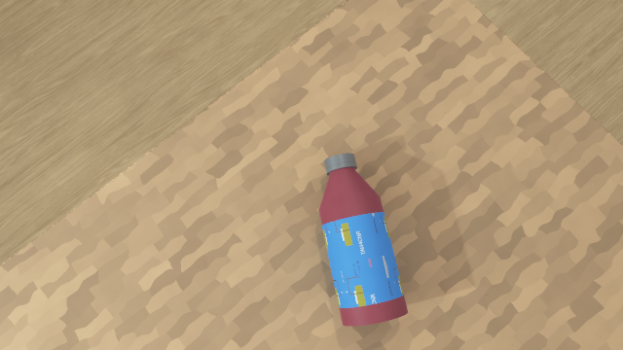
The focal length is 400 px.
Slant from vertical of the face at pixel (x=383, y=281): 68°
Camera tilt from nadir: 12°
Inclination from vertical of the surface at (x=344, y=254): 56°
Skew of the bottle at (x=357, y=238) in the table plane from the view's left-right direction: 79°
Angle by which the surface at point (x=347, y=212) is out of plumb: 77°
